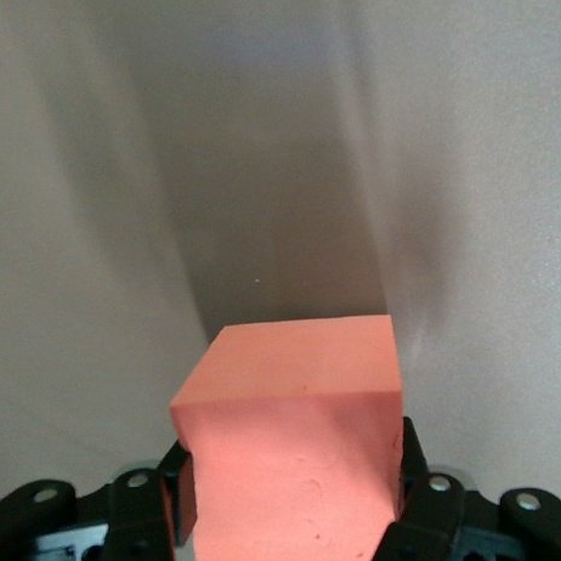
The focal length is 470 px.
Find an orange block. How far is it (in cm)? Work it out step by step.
Position in the image: (287, 412)
Endpoints: (189, 449), (401, 436)
Size in pixels = √((401 − 189)² + (449 − 436)²) = 212 px
Real size ≈ 5.8 cm
Depth = focal length × real size / size in pixels = 470 × 5.8 / 212 = 12.9 cm
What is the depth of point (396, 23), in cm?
14.0
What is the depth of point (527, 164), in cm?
14.6
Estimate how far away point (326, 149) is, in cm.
15.9
